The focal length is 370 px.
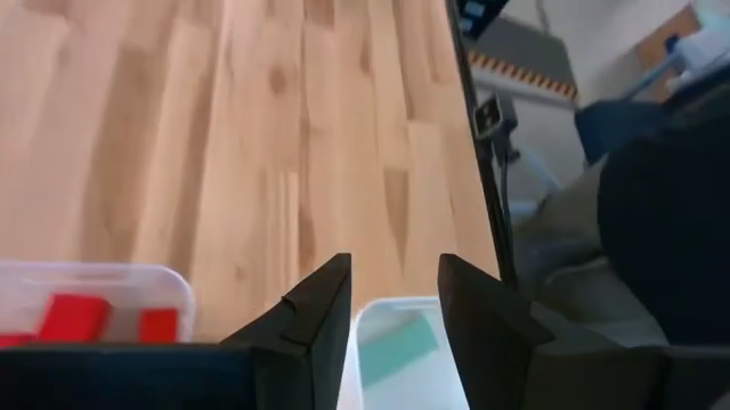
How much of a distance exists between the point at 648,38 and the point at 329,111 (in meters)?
3.281

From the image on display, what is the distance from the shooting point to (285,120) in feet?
1.277

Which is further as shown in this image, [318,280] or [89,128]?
[89,128]

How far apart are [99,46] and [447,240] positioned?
0.395 meters

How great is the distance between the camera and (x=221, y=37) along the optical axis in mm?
400

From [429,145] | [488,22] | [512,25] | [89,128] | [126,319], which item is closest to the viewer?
[126,319]

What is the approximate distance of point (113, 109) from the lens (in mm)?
327

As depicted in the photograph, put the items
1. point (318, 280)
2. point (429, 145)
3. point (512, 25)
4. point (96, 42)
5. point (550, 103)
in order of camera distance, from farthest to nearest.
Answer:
point (512, 25) > point (550, 103) > point (429, 145) > point (96, 42) > point (318, 280)

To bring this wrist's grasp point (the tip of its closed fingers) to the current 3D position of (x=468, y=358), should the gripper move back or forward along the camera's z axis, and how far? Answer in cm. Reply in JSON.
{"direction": "back", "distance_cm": 2.5}

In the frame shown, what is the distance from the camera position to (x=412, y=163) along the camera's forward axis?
429 millimetres

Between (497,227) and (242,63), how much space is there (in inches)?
13.56

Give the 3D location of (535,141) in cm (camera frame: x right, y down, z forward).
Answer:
(87.4, -34.6, 191.3)

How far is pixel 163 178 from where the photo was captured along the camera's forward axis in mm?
320

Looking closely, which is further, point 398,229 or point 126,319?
point 398,229

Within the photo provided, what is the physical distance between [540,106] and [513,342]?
2280 millimetres

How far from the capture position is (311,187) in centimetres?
37.0

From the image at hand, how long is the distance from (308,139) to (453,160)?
181 millimetres

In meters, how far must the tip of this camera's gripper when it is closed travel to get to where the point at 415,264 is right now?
0.277

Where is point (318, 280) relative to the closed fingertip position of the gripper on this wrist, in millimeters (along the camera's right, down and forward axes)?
(-21, -2, -25)

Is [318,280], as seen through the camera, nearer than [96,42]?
Yes

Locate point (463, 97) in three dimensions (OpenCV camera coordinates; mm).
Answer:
(132, -153, 507)

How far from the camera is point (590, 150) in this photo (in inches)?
45.82

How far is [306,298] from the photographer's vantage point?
0.075 meters

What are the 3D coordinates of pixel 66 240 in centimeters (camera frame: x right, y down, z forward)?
(-22.7, 2.5, 27.6)

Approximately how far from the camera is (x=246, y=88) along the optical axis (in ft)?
1.269

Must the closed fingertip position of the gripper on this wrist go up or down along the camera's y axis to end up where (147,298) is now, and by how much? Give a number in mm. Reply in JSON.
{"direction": "down", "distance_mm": 45}

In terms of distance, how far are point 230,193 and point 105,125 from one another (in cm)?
12.0
